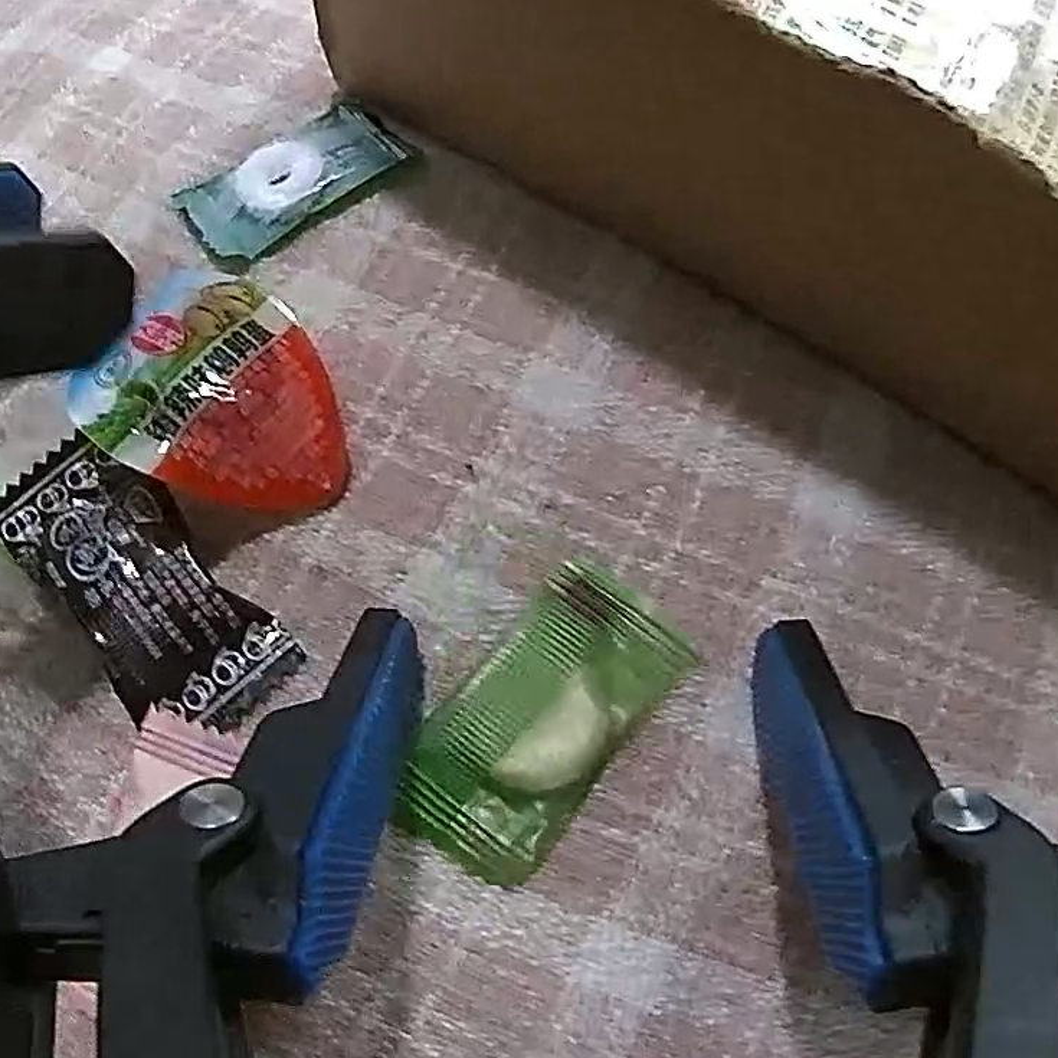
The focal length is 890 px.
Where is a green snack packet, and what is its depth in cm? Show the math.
Position in the image: (511, 753)
Endpoints: (473, 675), (601, 774)
Span in pixels = √((601 − 473)² + (774 − 675)²) = 162 px
Actual span ≈ 2.3 cm
Depth = focal length × actual span ÷ span in pixels = 890 × 2.3 ÷ 162 = 12.6 cm
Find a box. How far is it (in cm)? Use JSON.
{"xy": [919, 279], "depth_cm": 11.8}
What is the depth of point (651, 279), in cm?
15.9
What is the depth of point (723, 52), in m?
0.107
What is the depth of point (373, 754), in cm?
9.5
